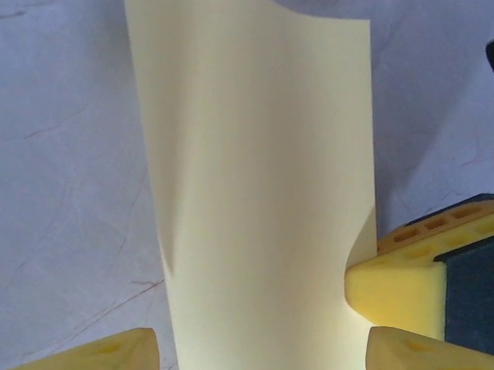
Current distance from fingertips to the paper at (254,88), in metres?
That's about 0.077 m.
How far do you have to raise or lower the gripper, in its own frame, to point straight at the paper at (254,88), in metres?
The gripper should go 0.051 m up.
